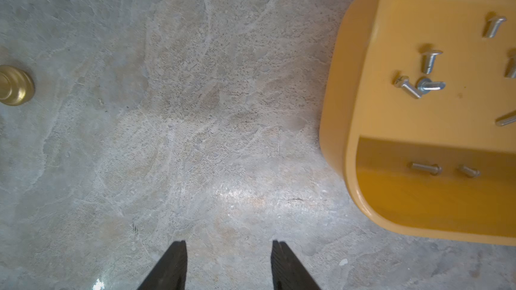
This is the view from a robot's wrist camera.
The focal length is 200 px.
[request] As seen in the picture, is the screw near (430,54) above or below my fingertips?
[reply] The screw near (430,54) appears above the fingertips in the picture.
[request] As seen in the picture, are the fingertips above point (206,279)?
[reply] Yes.
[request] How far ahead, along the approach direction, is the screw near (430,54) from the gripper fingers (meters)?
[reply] 0.099 m along the approach axis.
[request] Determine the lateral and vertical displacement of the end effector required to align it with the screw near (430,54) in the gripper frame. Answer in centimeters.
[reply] It's 15.1 cm to the right and 7.0 cm up in the gripper's frame.
